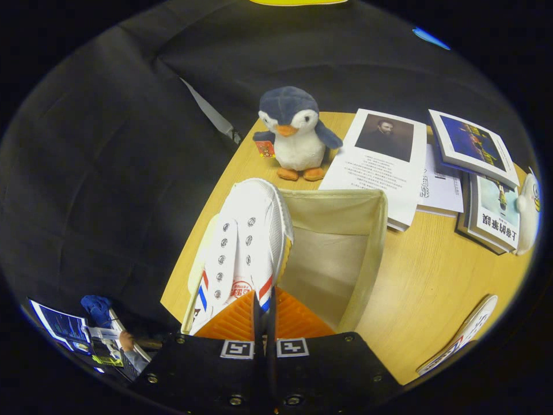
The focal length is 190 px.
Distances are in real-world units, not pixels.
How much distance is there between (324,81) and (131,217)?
2.989 feet

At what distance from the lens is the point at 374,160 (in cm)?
30.4

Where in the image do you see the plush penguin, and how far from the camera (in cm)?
(294, 135), 30.8 cm

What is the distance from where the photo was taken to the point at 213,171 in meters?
0.92

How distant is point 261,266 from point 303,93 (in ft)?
0.95

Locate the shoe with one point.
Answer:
(242, 242)

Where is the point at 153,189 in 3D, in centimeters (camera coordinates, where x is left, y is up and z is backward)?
(51.5, 9.4, -67.4)

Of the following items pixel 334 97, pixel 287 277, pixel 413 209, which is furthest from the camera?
pixel 334 97

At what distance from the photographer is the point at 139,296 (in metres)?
0.67

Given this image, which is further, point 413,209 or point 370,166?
point 370,166

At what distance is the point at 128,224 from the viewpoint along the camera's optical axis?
604mm

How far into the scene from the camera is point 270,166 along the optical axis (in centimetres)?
51.4

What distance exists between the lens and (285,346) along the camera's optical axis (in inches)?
2.35

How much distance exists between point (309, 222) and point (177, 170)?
27.26 inches

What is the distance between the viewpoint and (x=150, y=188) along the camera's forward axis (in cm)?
66.0

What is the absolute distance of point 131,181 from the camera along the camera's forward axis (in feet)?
1.89

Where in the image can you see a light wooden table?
[426,289]

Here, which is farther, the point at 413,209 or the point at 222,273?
the point at 413,209

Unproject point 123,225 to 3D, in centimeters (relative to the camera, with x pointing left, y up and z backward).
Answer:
(62.2, -7.5, -58.5)

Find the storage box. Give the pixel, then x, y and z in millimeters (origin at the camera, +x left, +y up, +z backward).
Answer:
(351, 202), at (-86, 8, -204)

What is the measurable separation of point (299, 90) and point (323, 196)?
206 millimetres

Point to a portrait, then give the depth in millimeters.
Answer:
(385, 137), 315 millimeters
